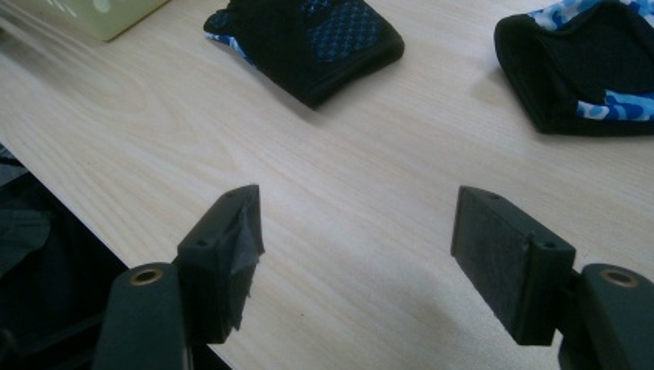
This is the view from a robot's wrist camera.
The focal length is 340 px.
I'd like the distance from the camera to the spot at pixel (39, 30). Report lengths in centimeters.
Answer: 24.5 cm
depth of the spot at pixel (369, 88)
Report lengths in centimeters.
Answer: 18.1 cm
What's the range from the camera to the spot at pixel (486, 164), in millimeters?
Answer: 150 mm
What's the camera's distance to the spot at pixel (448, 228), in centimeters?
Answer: 13.6 cm
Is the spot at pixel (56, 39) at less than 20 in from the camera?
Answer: yes
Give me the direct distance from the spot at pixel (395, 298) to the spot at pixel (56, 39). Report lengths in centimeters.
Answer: 28.5 cm
